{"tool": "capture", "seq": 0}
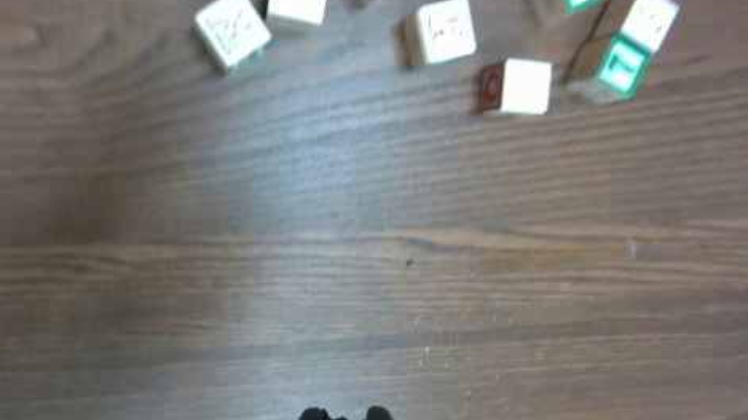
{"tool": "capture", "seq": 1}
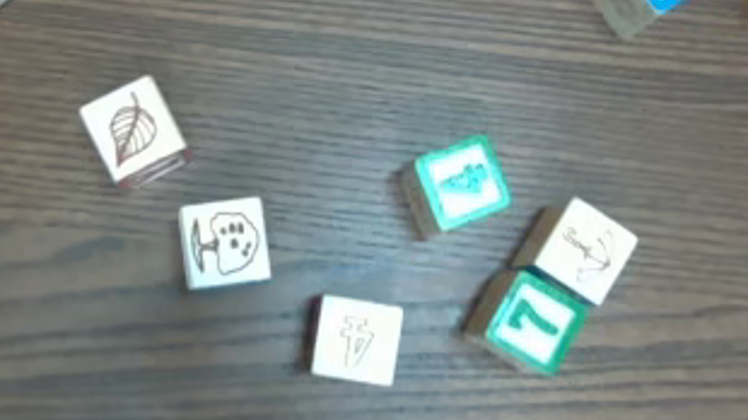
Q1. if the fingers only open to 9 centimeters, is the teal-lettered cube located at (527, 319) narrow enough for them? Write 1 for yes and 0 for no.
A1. 1

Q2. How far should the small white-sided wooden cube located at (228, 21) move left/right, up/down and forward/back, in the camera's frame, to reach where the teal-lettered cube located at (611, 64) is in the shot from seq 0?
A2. Right: 22.9 centimeters / down: 0.5 centimeters / forward: 4.7 centimeters

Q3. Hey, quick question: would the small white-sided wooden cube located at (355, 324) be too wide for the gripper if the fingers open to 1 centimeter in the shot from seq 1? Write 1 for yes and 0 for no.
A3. 1

